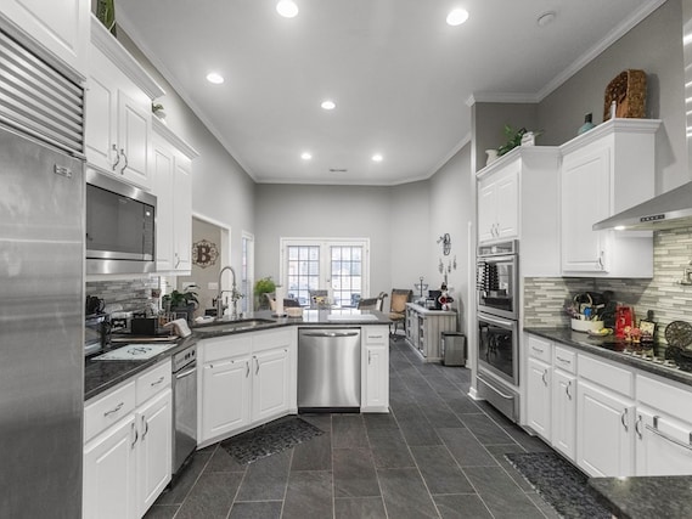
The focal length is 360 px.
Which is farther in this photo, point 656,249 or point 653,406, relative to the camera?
point 656,249

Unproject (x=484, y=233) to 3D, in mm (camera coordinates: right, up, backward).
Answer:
(1460, 270, -3783)

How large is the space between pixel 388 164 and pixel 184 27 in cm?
436

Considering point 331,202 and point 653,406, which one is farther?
point 331,202

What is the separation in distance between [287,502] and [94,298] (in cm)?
174

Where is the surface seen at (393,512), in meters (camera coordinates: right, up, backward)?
(0.28, -1.49, -2.12)

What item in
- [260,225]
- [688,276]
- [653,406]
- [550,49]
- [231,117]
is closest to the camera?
[653,406]

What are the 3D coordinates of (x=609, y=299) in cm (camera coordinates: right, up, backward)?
(220, -33, -299)

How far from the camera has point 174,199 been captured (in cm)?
286

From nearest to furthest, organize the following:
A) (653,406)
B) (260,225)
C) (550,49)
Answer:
(653,406) → (550,49) → (260,225)

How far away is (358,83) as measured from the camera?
12.2 ft

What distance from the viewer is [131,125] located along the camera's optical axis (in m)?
2.19

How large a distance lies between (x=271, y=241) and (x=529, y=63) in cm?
575

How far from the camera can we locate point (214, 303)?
3754 millimetres

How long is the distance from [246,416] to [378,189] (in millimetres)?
5933

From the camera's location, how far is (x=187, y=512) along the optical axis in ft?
6.90

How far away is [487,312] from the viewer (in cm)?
366

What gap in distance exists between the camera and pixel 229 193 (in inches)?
222

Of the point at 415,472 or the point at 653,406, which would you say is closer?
the point at 653,406

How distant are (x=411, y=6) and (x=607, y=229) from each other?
2.10 metres

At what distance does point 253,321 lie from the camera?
3.59 metres

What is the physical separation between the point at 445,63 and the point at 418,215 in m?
4.36

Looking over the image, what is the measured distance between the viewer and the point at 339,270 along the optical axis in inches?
314
